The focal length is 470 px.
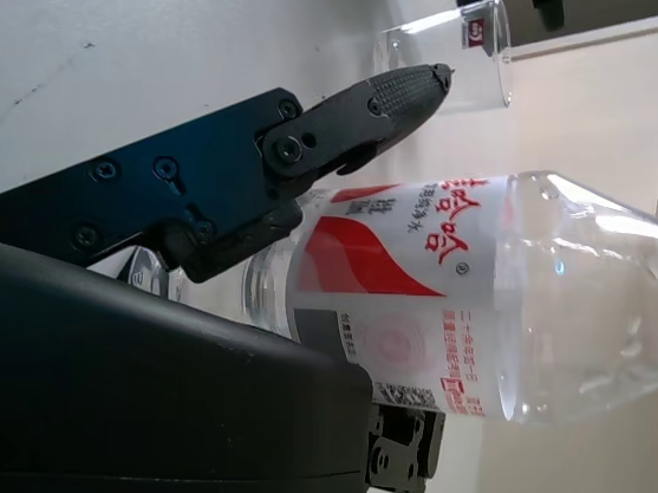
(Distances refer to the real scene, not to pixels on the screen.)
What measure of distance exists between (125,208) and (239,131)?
2.4 cm

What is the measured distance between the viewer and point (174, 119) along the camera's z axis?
0.535 feet

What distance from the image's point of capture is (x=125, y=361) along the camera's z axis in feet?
0.183

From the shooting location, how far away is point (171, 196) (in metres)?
0.079

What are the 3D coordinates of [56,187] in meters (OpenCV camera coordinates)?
(-0.041, -0.009, 0.070)

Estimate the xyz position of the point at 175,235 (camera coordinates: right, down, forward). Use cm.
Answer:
(-2.7, -0.2, 8.2)

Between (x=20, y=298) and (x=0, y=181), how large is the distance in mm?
83

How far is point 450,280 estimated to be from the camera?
0.085 m

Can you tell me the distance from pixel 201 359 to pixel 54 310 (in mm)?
18

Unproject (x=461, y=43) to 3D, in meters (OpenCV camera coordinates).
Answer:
(0.088, -0.136, 0.308)

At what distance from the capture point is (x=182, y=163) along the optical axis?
8.0 cm

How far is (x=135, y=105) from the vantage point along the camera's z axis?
0.149 m

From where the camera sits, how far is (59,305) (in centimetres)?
5.2

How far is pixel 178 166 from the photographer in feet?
0.261

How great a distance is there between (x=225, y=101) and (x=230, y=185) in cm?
11.5

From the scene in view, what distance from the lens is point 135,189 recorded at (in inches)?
2.98
